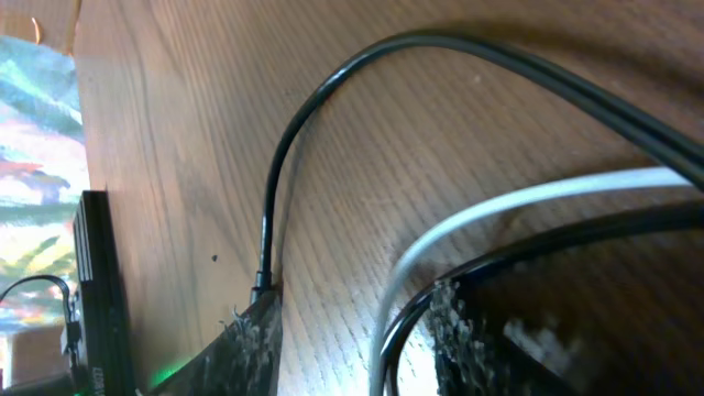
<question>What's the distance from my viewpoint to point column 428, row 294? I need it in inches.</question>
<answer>3.9 inches</answer>
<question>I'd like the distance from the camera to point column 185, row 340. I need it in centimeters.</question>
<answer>21.7 centimeters</answer>
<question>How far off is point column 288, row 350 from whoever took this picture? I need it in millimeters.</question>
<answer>145 millimeters</answer>
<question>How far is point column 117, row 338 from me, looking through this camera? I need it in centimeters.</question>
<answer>29.5 centimeters</answer>
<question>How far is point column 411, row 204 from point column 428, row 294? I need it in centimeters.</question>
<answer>2.6 centimeters</answer>
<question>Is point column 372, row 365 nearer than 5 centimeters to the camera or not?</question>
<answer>nope</answer>
